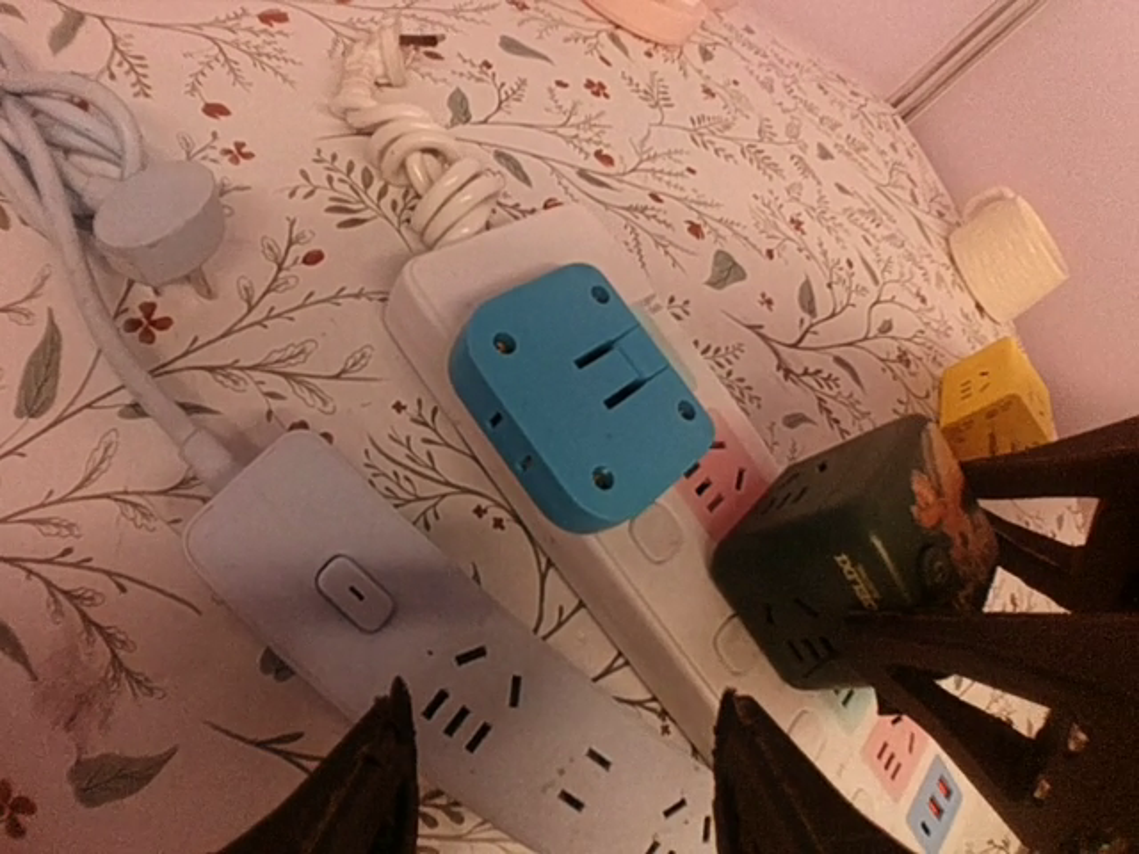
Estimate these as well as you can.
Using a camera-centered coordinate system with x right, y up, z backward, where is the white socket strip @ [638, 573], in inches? (0.8, -1.6, -6.3)
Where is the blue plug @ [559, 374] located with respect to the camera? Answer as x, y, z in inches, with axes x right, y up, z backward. (0.0, 0.4, -5.9)
